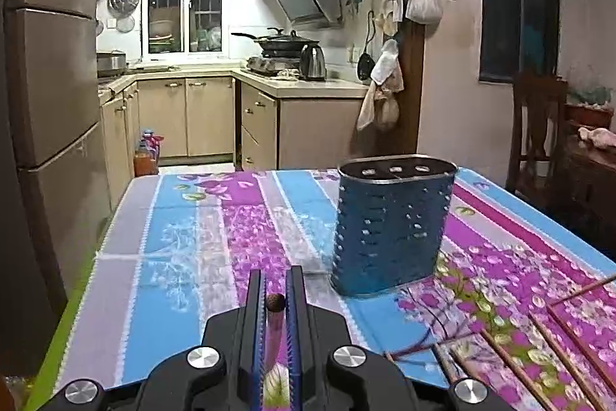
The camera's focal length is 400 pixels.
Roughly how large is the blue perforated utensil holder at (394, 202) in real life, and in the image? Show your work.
Physical span: about 16.3 cm
Opposite edges: (387, 288), (399, 156)
Span in the image = sqrt((399 - 387)^2 + (288 - 156)^2) = 133 px
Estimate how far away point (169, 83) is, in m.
3.117
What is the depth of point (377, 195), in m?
0.401
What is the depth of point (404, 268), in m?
0.448
